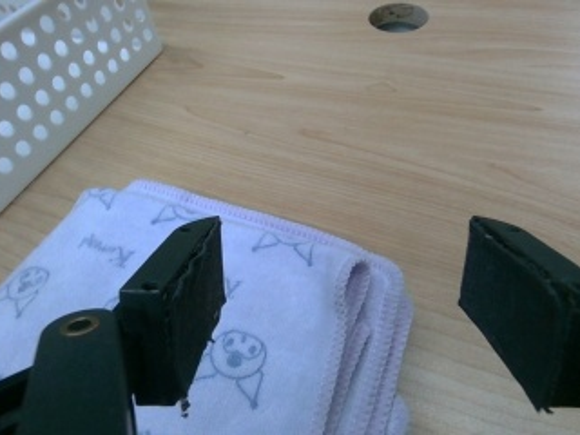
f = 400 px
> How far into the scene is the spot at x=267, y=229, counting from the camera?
Roughly 18 centimeters.
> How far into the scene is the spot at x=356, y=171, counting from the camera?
Roughly 23 centimeters.
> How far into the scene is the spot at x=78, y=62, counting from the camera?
Roughly 26 centimeters.
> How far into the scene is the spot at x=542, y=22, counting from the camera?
Roughly 29 centimeters.
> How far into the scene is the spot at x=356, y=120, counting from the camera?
Roughly 25 centimeters.
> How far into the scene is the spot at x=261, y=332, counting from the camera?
Roughly 15 centimeters.
